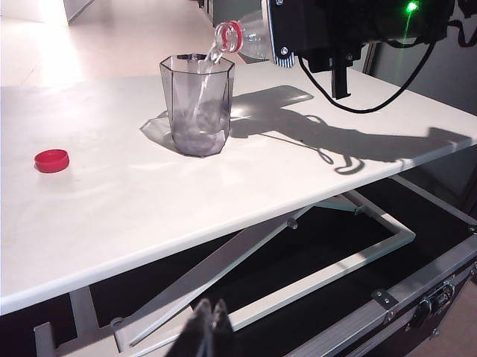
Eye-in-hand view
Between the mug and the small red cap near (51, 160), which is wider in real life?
the mug
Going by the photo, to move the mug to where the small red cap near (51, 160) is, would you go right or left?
left
